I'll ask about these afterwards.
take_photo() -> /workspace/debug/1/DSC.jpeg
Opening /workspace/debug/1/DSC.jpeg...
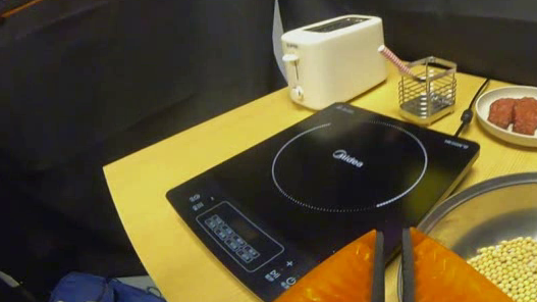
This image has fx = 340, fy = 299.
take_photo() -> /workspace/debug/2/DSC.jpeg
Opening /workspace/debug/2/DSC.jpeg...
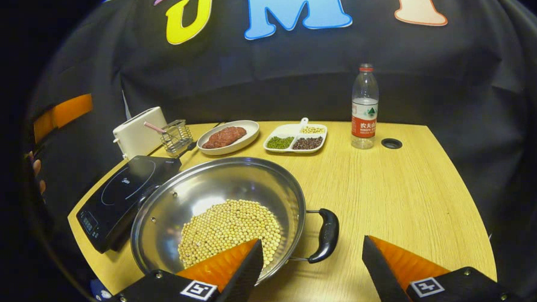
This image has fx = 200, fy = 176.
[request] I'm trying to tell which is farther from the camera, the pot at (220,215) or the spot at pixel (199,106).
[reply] spot at pixel (199,106)
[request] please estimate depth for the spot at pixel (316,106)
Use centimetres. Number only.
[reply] 59.9
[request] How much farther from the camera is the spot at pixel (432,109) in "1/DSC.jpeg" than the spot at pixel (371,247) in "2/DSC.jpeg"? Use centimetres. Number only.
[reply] 40.7
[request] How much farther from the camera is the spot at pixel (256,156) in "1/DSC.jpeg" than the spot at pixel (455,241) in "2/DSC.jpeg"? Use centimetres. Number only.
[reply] 30.8
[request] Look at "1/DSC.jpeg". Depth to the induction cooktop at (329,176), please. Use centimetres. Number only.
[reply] 39.1
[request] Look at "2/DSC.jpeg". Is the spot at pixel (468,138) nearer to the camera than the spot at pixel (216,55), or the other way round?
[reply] spot at pixel (468,138)
